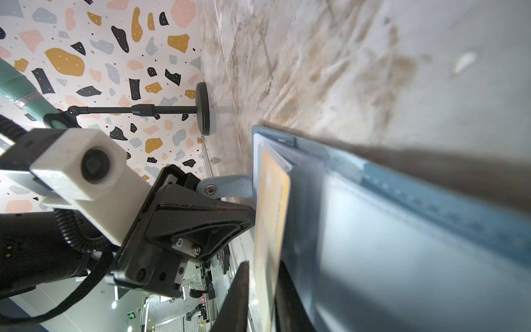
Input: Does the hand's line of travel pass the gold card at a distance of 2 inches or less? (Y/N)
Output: Y
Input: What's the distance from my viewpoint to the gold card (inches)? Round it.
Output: 4 inches
